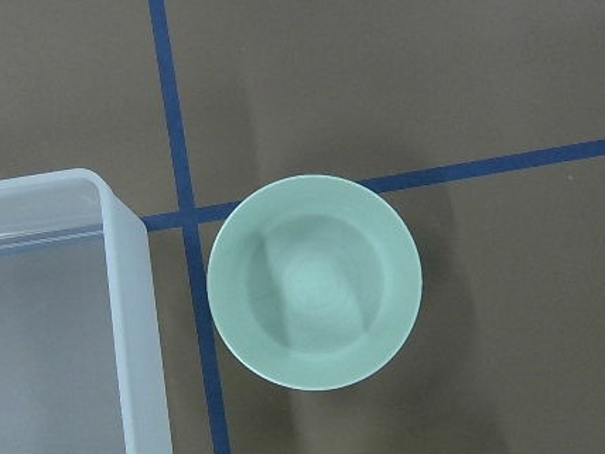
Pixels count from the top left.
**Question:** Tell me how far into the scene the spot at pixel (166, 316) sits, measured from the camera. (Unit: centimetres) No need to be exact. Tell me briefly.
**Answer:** From the viewpoint of this photo, the spot at pixel (166, 316) is 41 centimetres away.

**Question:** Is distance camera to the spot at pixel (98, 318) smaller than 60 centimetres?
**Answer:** yes

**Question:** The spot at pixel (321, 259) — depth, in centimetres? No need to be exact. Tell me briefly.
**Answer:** Seen from the camera, the spot at pixel (321, 259) lies at a depth of 41 centimetres.

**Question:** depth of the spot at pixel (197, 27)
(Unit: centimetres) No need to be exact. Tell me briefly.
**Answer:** The spot at pixel (197, 27) appears at a camera distance of 43 centimetres.

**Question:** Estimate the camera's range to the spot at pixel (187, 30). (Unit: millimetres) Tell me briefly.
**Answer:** The spot at pixel (187, 30) lies at roughly 429 millimetres from the camera.

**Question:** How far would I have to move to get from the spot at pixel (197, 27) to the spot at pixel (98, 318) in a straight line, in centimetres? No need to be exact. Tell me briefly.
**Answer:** Between the spot at pixel (197, 27) and the spot at pixel (98, 318), the distance is 20 centimetres.

